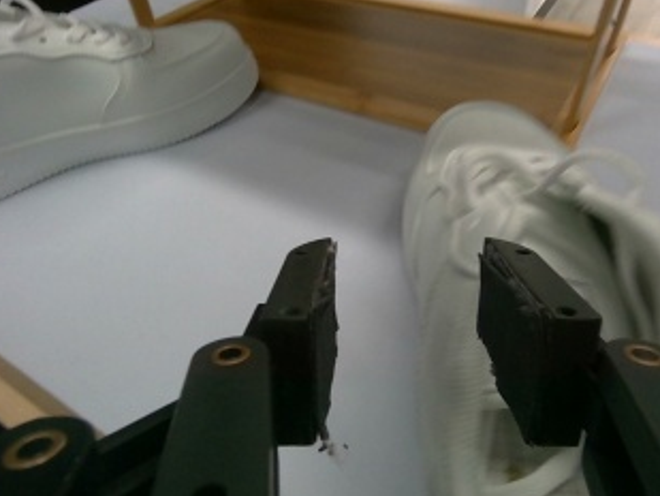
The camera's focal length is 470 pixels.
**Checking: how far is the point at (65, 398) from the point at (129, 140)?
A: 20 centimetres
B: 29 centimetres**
A

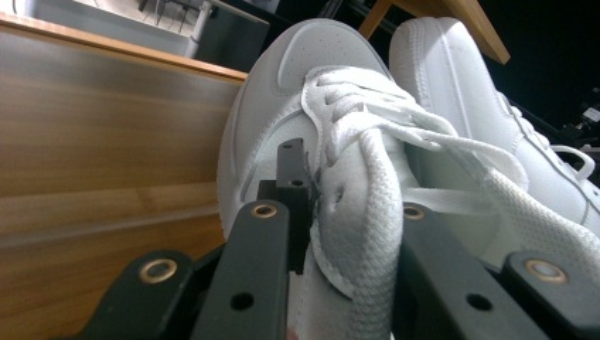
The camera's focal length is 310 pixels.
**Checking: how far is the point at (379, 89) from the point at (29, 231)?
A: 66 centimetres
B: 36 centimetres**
B

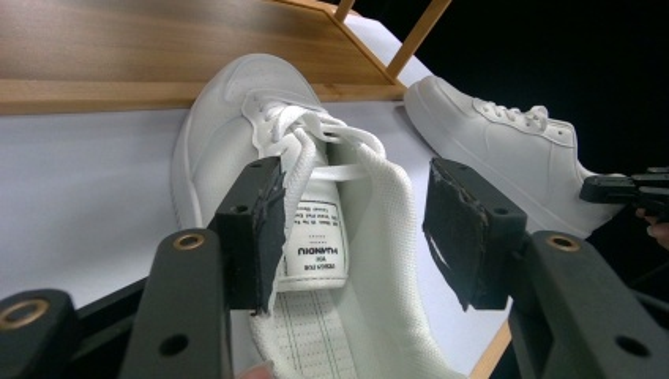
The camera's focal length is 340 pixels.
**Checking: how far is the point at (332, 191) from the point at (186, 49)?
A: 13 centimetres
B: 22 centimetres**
B

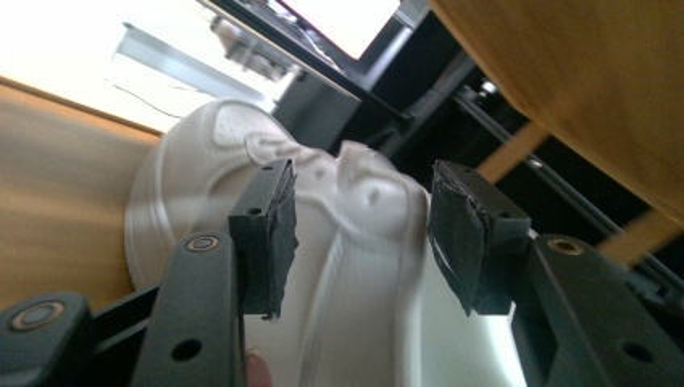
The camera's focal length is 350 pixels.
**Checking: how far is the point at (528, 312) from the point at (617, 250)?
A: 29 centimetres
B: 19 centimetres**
A

